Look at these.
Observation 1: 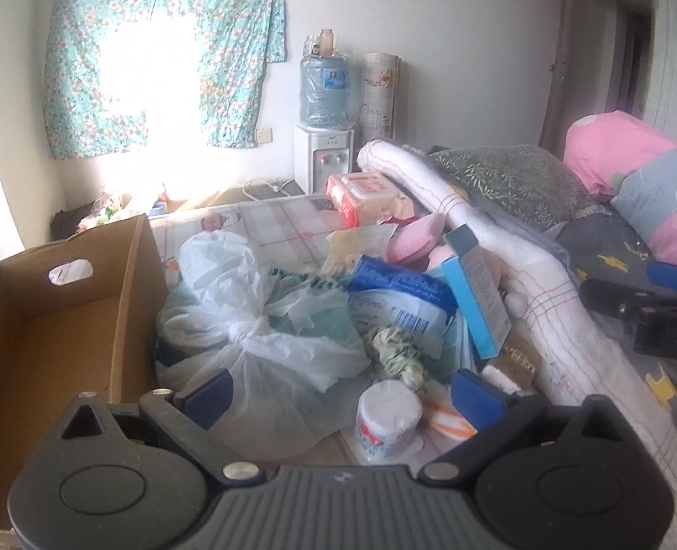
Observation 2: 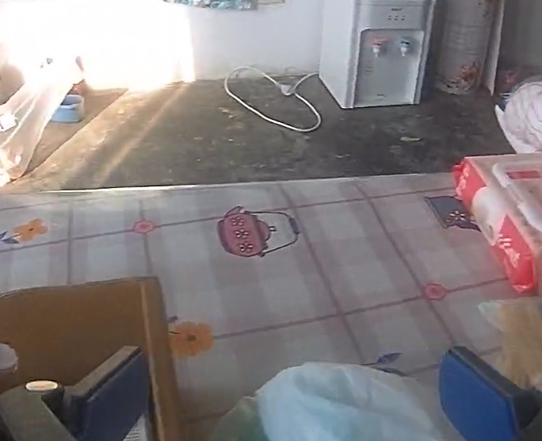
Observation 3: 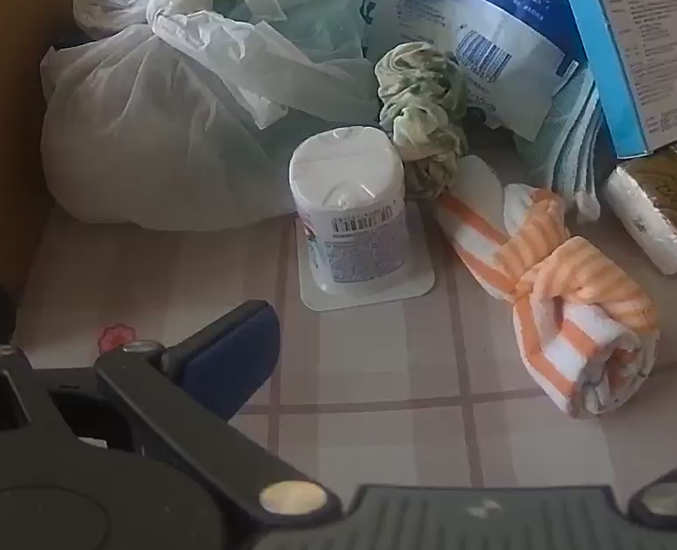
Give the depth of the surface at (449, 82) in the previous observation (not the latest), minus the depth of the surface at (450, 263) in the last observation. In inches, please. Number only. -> 61.8
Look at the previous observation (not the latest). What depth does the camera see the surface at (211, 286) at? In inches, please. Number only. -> 19.7
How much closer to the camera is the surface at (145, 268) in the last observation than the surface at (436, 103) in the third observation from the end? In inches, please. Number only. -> 63.3
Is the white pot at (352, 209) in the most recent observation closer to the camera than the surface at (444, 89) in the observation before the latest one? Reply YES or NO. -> YES
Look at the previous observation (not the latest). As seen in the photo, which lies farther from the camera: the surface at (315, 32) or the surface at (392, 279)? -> surface at (315, 32)
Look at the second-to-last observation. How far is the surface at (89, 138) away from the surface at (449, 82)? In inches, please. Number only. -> 45.7
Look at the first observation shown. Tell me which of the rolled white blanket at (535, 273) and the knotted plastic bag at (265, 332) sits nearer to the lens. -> knotted plastic bag
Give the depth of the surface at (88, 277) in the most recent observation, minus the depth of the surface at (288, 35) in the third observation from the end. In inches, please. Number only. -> -45.3
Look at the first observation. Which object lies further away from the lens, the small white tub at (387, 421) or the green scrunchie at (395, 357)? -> green scrunchie
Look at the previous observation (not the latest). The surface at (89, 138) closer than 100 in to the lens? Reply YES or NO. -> YES
